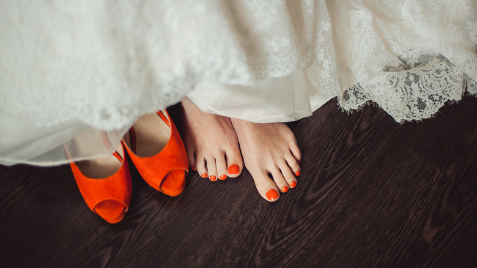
closer to camera: the point at 93,107 or the point at 270,129?
point at 93,107
What's the range from the camera to the peep toe shoe at 158,153? Give it in mm. Number only.
583
How far is the orange high heel shoe at 104,185 from me, looking through this camera? Give it in mm. Number only.
566
does the point at 321,43 sit further than 1200mm away from the lens
No.
how far away is the peep toe shoe at 158,153 from the orange high heel shoe at 104,185
Give it in mm. Number only.
93
